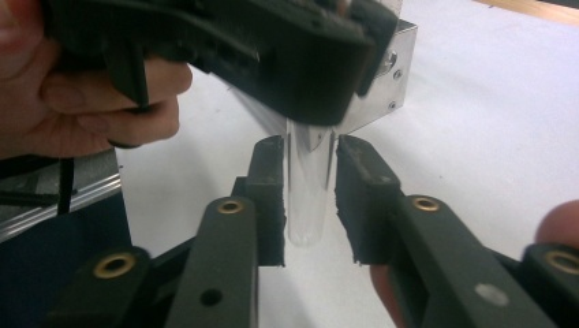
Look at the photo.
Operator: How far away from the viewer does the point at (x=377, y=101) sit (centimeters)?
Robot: 25.0 cm
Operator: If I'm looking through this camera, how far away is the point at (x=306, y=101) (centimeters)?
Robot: 6.8 cm
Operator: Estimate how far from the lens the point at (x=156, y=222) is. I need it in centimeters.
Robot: 21.8 cm
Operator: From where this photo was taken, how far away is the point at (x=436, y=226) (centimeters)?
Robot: 6.3 cm
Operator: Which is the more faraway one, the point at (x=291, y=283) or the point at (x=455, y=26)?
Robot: The point at (x=455, y=26)
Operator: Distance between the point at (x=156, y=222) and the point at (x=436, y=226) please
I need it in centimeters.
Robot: 20.4 cm
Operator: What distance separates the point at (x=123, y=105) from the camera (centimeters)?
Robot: 13.5 cm
